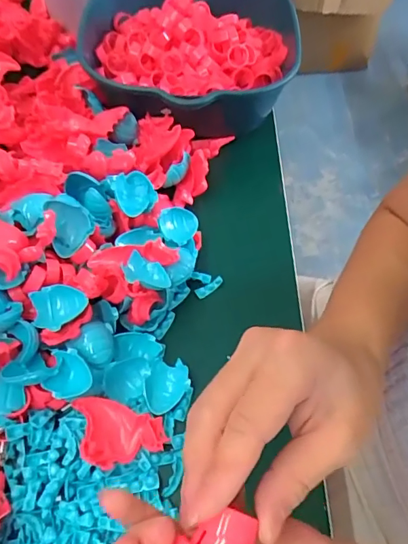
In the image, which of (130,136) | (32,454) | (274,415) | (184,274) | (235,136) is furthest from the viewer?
(235,136)

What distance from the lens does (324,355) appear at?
0.662 feet

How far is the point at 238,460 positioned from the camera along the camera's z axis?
0.181m

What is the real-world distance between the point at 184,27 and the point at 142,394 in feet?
1.357

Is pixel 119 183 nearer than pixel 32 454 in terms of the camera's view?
No

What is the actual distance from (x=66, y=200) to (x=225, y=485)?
0.323 m

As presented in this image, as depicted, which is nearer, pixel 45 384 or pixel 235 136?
pixel 45 384

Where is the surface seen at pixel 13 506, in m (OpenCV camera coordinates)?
(-0.143, 0.178, 0.345)

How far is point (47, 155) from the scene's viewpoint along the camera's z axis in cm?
48.6

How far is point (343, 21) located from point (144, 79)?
4.154 feet

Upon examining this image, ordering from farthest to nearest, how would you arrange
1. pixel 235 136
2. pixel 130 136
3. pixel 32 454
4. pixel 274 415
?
pixel 235 136, pixel 130 136, pixel 32 454, pixel 274 415

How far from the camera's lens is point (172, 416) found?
0.388 m

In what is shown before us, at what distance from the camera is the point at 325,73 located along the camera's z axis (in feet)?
5.697

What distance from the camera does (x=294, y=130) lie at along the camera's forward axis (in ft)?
5.332

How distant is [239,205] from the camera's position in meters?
0.550

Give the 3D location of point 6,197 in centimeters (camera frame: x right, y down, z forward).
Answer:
(-18.5, -7.0, 44.0)

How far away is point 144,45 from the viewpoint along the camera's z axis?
1.704 ft

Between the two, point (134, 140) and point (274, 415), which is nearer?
point (274, 415)

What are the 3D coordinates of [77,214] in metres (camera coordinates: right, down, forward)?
(-0.110, -0.050, 0.406)

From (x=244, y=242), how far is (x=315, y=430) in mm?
342

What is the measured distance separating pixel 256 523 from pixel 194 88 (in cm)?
44.9

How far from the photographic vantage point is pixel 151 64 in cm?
54.1
